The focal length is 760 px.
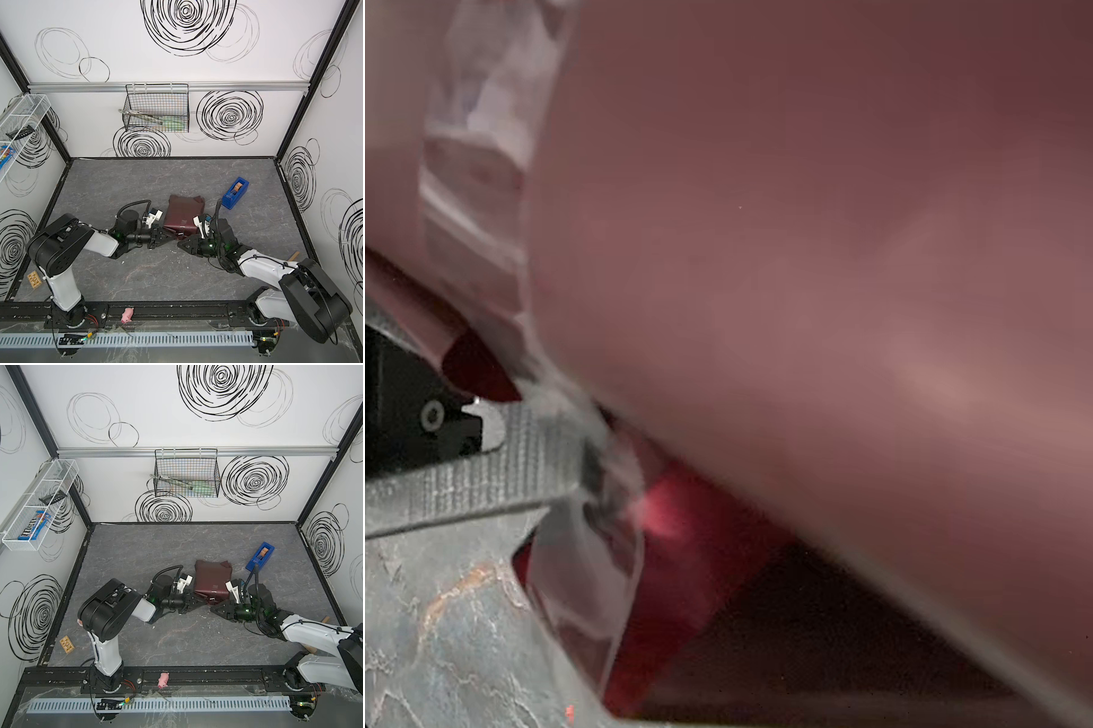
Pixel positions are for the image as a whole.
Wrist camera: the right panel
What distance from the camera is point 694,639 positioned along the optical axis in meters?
0.08

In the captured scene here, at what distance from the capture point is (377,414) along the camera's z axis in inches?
5.42

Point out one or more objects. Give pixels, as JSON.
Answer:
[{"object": "paper", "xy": [1092, 182]}]

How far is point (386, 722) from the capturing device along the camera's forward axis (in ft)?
1.05

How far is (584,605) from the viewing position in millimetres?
85

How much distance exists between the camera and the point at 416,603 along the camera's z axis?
30.4 centimetres

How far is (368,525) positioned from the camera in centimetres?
11.9
